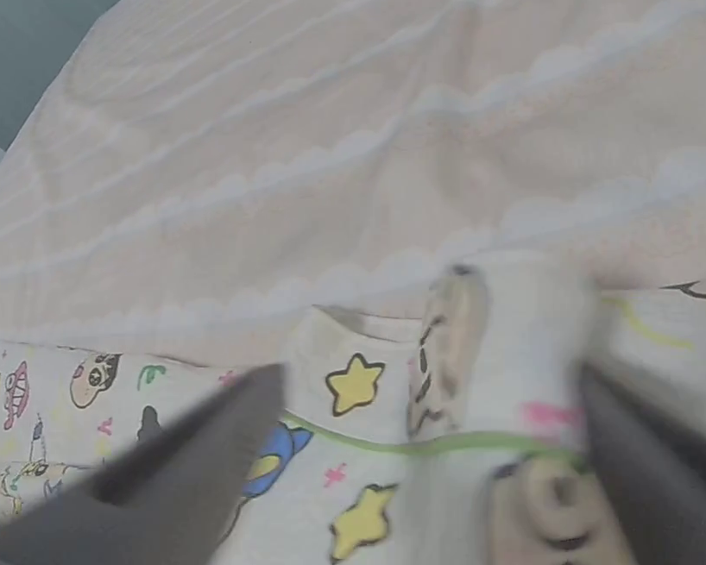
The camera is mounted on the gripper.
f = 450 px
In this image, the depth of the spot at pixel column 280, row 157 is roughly 25.1 centimeters.
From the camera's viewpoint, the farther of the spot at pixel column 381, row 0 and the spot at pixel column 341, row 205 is the spot at pixel column 381, row 0.
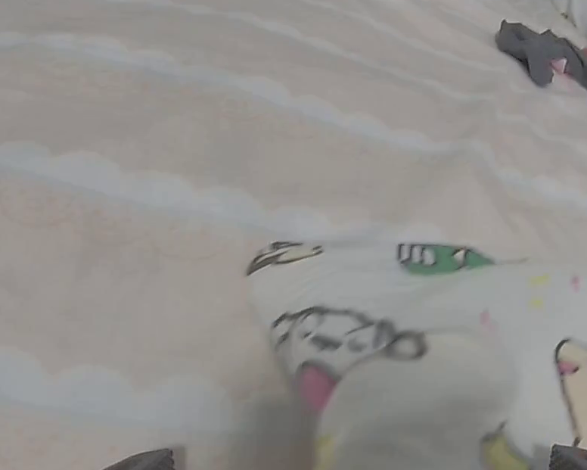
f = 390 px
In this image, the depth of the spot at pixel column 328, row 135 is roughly 19.5 centimeters.
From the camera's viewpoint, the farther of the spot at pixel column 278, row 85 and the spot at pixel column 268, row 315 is the spot at pixel column 278, row 85.
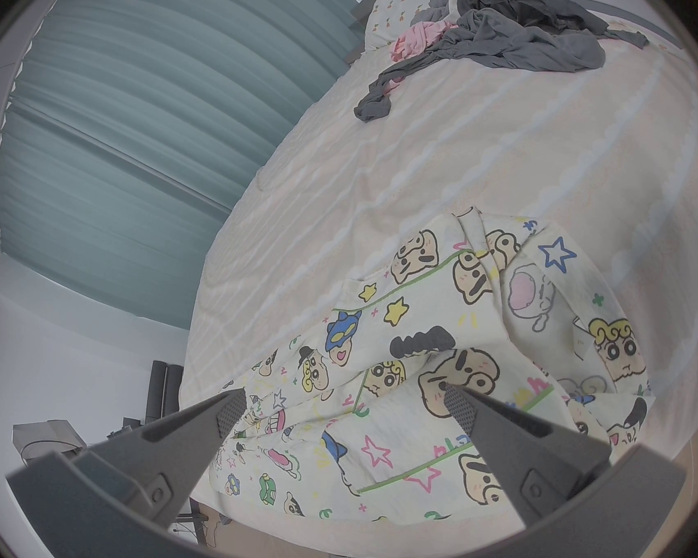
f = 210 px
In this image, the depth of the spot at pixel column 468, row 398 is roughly 7.3 centimeters.
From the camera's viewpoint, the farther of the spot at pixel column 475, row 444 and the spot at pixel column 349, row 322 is the spot at pixel column 349, row 322.
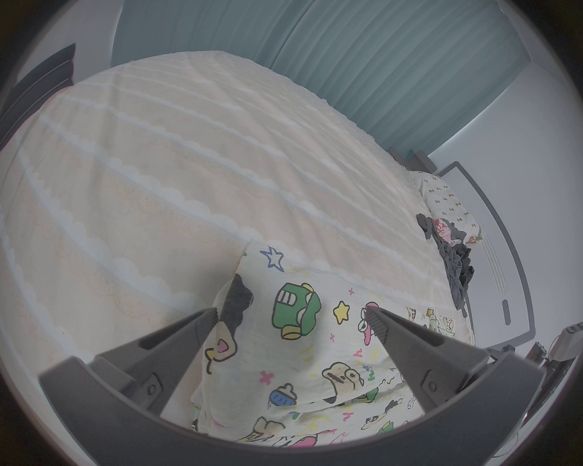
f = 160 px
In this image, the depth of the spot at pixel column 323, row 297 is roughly 13.6 centimeters.
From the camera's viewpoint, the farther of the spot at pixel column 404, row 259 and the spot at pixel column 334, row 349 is the spot at pixel column 404, row 259.
